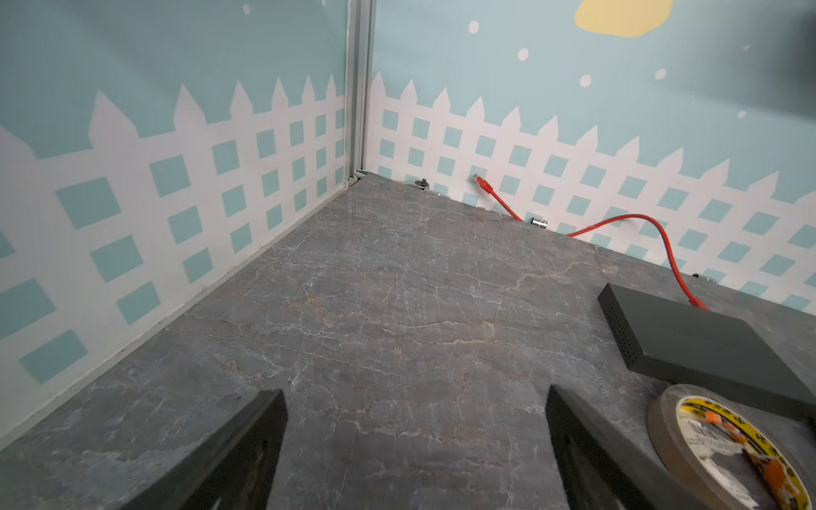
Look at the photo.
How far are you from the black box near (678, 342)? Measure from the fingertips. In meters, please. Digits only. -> 0.332
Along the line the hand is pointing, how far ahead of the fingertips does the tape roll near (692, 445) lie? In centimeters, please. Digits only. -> 6.9
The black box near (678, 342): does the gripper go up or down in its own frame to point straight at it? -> down
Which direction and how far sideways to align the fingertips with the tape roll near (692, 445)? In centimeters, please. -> 21.9 right
